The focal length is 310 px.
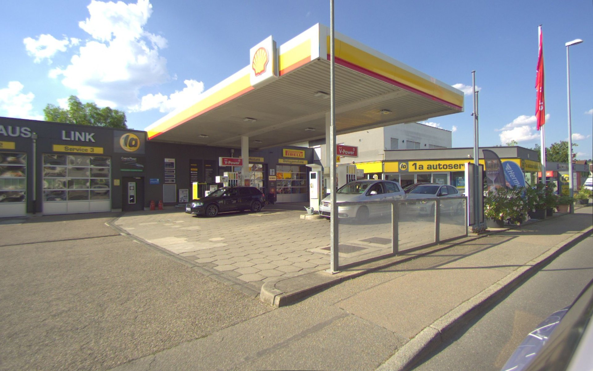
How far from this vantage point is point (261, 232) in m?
9.44

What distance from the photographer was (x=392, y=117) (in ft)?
52.5

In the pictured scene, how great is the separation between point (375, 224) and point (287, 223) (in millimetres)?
3039

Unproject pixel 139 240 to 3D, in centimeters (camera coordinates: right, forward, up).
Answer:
(-439, 879, -160)

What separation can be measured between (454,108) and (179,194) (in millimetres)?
17583

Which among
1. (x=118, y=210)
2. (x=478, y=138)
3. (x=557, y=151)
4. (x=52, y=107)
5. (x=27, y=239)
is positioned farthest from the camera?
(x=557, y=151)

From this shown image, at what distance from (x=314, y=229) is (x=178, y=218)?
746 centimetres

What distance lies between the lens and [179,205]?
2125cm

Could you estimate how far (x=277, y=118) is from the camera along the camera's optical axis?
15578 mm

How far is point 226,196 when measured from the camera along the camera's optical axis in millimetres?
15471

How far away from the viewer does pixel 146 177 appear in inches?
807

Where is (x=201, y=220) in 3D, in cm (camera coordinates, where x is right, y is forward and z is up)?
(-389, 1313, -160)

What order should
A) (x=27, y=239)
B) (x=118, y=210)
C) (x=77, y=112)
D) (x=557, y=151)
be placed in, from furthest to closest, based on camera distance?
(x=557, y=151)
(x=77, y=112)
(x=118, y=210)
(x=27, y=239)

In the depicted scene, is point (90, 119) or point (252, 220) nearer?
point (252, 220)

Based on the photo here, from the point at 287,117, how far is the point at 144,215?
29.4 feet

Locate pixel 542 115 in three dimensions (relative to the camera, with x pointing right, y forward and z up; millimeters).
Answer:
(10683, 13095, 2721)

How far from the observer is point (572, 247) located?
23.1 feet

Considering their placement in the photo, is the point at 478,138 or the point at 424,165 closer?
the point at 478,138

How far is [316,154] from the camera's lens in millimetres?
30063

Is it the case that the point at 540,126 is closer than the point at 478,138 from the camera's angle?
No

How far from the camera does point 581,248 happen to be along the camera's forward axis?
6.95m

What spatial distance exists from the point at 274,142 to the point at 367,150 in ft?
25.2

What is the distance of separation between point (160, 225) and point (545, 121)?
16572mm
